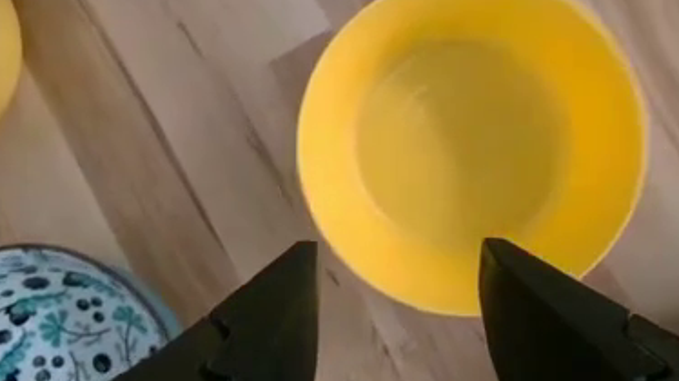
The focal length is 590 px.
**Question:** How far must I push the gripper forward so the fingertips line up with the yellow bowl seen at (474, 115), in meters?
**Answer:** 0.141 m

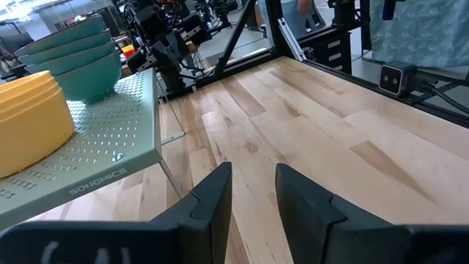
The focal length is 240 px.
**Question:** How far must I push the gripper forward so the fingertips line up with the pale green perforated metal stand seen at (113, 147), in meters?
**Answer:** 0.085 m

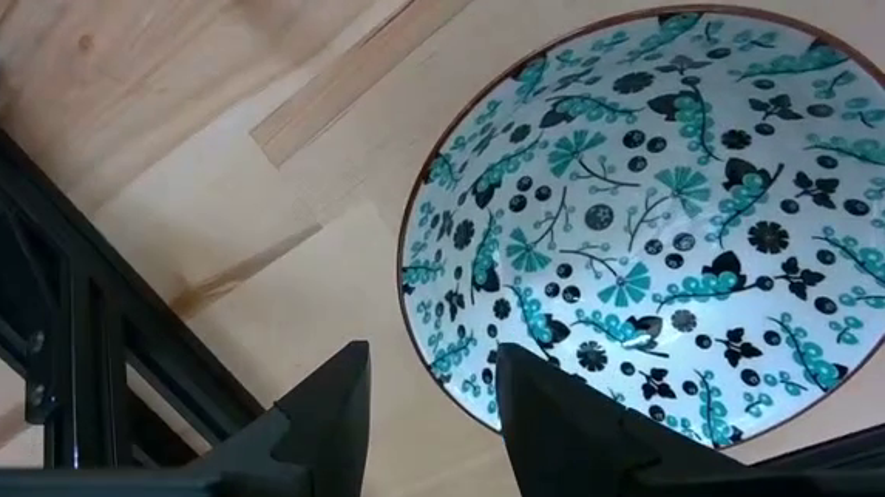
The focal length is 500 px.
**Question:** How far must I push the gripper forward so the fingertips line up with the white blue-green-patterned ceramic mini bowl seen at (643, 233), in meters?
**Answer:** 0.067 m

